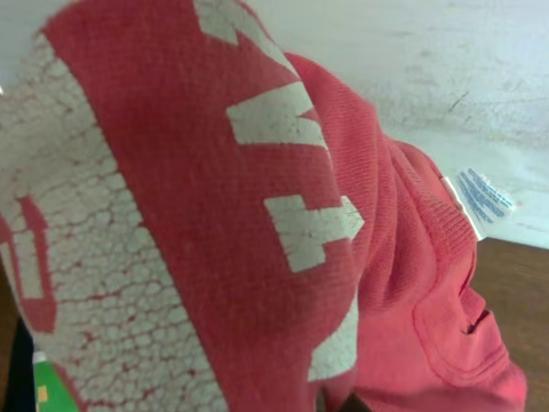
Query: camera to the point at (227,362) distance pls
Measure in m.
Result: 0.061 m.
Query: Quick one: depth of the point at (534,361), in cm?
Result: 29.3 cm.
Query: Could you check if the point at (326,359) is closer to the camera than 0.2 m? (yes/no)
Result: Yes.
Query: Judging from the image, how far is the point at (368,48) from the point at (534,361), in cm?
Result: 26.8 cm.
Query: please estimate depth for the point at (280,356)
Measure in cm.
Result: 6.4 cm.
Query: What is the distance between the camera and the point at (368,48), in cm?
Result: 23.7 cm.
